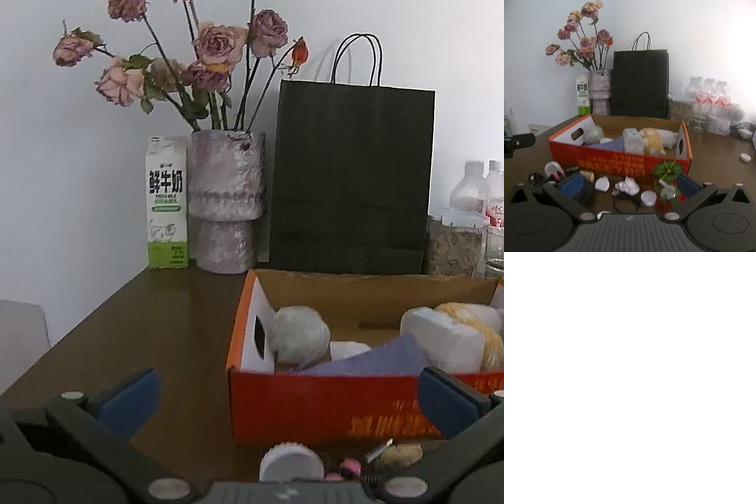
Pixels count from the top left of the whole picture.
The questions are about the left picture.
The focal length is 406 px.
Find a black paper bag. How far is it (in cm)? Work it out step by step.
Position in the image: (349, 179)
Endpoints: (275, 155), (430, 164)
Apparent size = sqrt((430 - 275)**2 + (164 - 155)**2) = 155 px
Real size ~ 24.6 cm
Depth = focal length * real size / apparent size = 406 * 24.6 / 155 = 64.4 cm
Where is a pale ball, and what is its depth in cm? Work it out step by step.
Position in the image: (298, 334)
Endpoints: (271, 331), (330, 341)
Apparent size = sqrt((330 - 271)**2 + (341 - 331)**2) = 60 px
Real size ~ 6.0 cm
Depth = focal length * real size / apparent size = 406 * 6.0 / 60 = 40.6 cm
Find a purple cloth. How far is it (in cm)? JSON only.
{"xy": [374, 361], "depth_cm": 37.3}
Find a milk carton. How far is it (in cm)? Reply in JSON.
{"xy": [168, 212], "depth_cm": 67.2}
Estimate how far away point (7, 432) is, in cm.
6.6
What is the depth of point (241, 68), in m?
0.663
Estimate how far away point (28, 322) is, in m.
0.875
